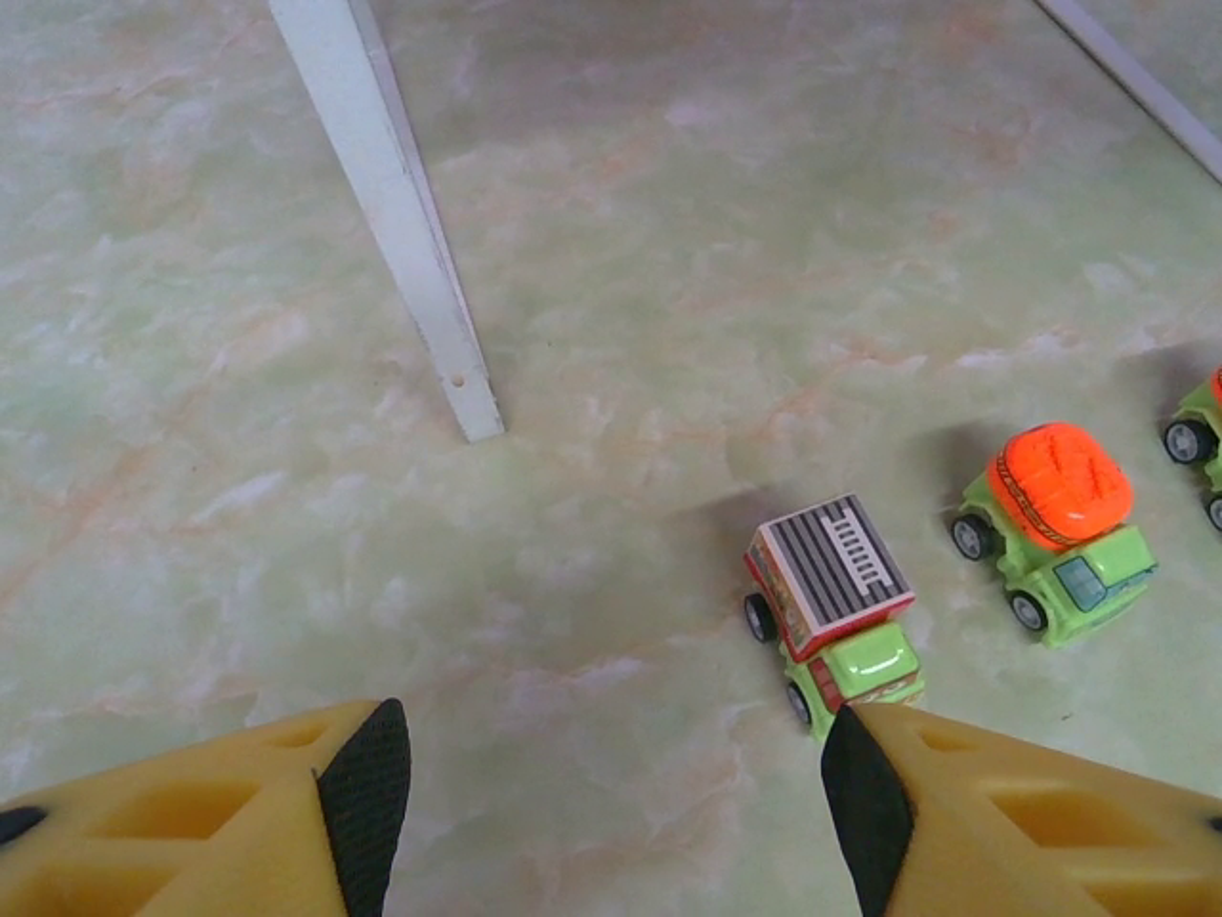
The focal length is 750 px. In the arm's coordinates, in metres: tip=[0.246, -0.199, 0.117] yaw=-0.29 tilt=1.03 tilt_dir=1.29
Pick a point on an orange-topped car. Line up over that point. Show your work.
Orange-topped car: pixel (1056, 516)
Spot straight below the gripper: (628, 786)
Offset right in the image ≈ 0.102 m
Offset up in the image ≈ 0.057 m
Image right, in the arm's axes = (cos(yaw), sin(yaw)) = (cos(-0.29), sin(-0.29)) = (0.958, -0.286)
Image up, in the arm's axes = (-sin(yaw), cos(yaw)) = (0.286, 0.958)
Move = offset right × image right + offset up × image up = 0.102 × (0.958, -0.286) + 0.057 × (0.286, 0.958) = (0.114, 0.025) m
Goal = tip + move = (0.246, -0.199) + (0.114, 0.025) = (0.360, -0.174) m
Distance to move = √(0.114² + 0.025²) = 0.117 m
Lined up already (within 0.02 m)? 0.117 ≥ 0.02, so no
